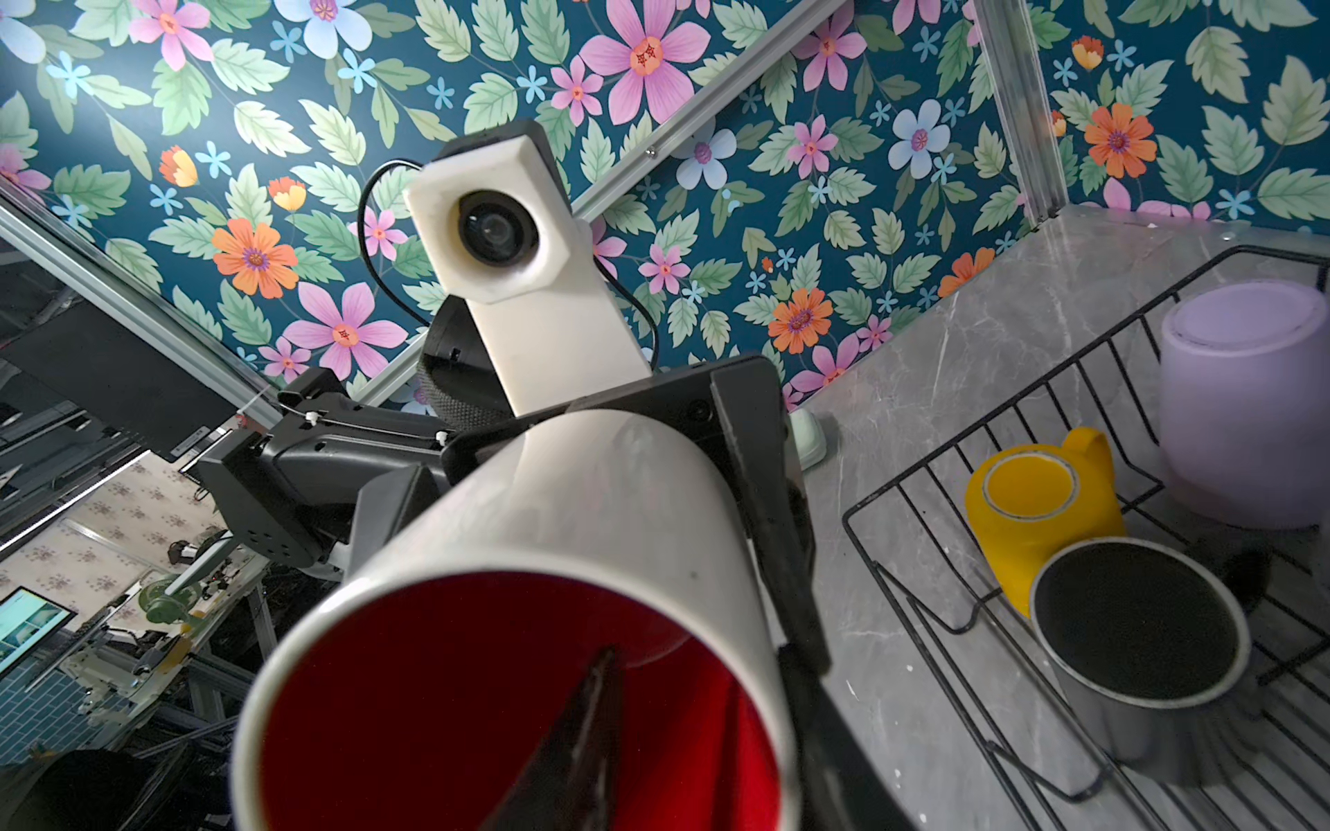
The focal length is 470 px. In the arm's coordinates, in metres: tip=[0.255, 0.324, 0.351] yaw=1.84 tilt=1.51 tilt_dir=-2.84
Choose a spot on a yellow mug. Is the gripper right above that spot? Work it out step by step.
Yellow mug: at (1036, 504)
Where the gripper would land: (691, 666)
Error right in the picture ≈ 0.117 m
Error up in the picture ≈ 0.158 m
Picture right, in the arm's axes = (cos(yaw), sin(yaw)) = (cos(1.84), sin(1.84)) = (-0.266, 0.964)
Picture up, in the arm's axes = (-sin(yaw), cos(yaw)) = (-0.964, -0.266)
Move = error right · picture right + error up · picture up = 0.117 · (-0.266, 0.964) + 0.158 · (-0.964, -0.266) = (-0.183, 0.071) m
New position = tip + move = (0.255, 0.324) + (-0.183, 0.071) = (0.072, 0.395) m
Length of the move = √((-0.183)² + 0.071²) = 0.196 m
Lined up (within 0.02 m)? 0.196 ≥ 0.02, so no
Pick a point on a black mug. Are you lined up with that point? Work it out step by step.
Black mug: at (1137, 632)
Where the gripper would land: (691, 666)
Error right in the picture ≈ 0.115 m
Error up in the picture ≈ 0.080 m
Picture right, in the arm's axes = (cos(yaw), sin(yaw)) = (cos(1.84), sin(1.84)) = (-0.266, 0.964)
Picture up, in the arm's axes = (-sin(yaw), cos(yaw)) = (-0.964, -0.266)
Move = error right · picture right + error up · picture up = 0.115 · (-0.266, 0.964) + 0.080 · (-0.964, -0.266) = (-0.108, 0.090) m
New position = tip + move = (0.255, 0.324) + (-0.108, 0.090) = (0.147, 0.414) m
Length of the move = √((-0.108)² + 0.090²) = 0.141 m
Lined up (within 0.02 m)? 0.141 ≥ 0.02, so no
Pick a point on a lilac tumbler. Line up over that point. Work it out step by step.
Lilac tumbler: at (1245, 402)
Where the gripper would land: (691, 666)
Error right in the picture ≈ 0.232 m
Error up in the picture ≈ 0.161 m
Picture right, in the arm's axes = (cos(yaw), sin(yaw)) = (cos(1.84), sin(1.84)) = (-0.266, 0.964)
Picture up, in the arm's axes = (-sin(yaw), cos(yaw)) = (-0.964, -0.266)
Move = error right · picture right + error up · picture up = 0.232 · (-0.266, 0.964) + 0.161 · (-0.964, -0.266) = (-0.217, 0.181) m
New position = tip + move = (0.255, 0.324) + (-0.217, 0.181) = (0.038, 0.505) m
Length of the move = √((-0.217)² + 0.181²) = 0.283 m
Already lined up (within 0.02 m)? 0.283 ≥ 0.02, so no
